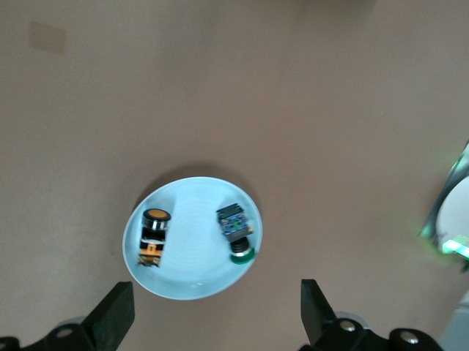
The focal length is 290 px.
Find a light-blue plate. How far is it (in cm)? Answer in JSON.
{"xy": [196, 270], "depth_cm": 41.2}
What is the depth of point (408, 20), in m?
0.390
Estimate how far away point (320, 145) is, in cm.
41.1
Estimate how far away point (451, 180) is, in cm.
52.1
